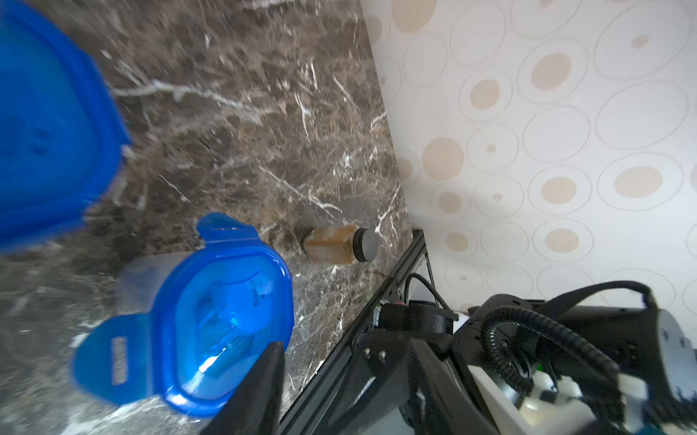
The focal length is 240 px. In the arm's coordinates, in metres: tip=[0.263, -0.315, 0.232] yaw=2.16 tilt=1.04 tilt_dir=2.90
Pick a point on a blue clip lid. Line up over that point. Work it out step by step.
Blue clip lid: pixel (218, 320)
Where the gripper would land: (244, 324)
Offset right in the picture ≈ -0.014 m
Offset up in the picture ≈ 0.004 m
Picture right, in the arm's axes = (cos(yaw), sin(yaw)) = (cos(2.16), sin(2.16)) = (-0.556, 0.831)
Picture up, in the arm's axes = (-sin(yaw), cos(yaw)) = (-0.831, -0.556)
Move = offset right · picture right + offset up · picture up = -0.014 · (-0.556, 0.831) + 0.004 · (-0.831, -0.556) = (0.004, -0.014) m
Target = tip + move = (0.263, -0.315) + (0.004, -0.014) = (0.267, -0.329) m
Length of the move = √(0.004² + (-0.014)²) = 0.015 m
Already lined up (within 0.02 m)? 0.015 < 0.02, so yes
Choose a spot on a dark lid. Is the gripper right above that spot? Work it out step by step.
Dark lid: pixel (369, 245)
Where the gripper would land: (244, 324)
Offset right in the picture ≈ 0.191 m
Offset up in the picture ≈ 0.050 m
Picture right, in the arm's axes = (cos(yaw), sin(yaw)) = (cos(2.16), sin(2.16)) = (-0.556, 0.831)
Picture up, in the arm's axes = (-sin(yaw), cos(yaw)) = (-0.831, -0.556)
Move = offset right · picture right + offset up · picture up = 0.191 · (-0.556, 0.831) + 0.050 · (-0.831, -0.556) = (-0.148, 0.131) m
Target = tip + move = (0.263, -0.315) + (-0.148, 0.131) = (0.115, -0.184) m
Length of the move = √((-0.148)² + 0.131²) = 0.198 m
Lined up (within 0.02 m)? 0.198 ≥ 0.02, so no
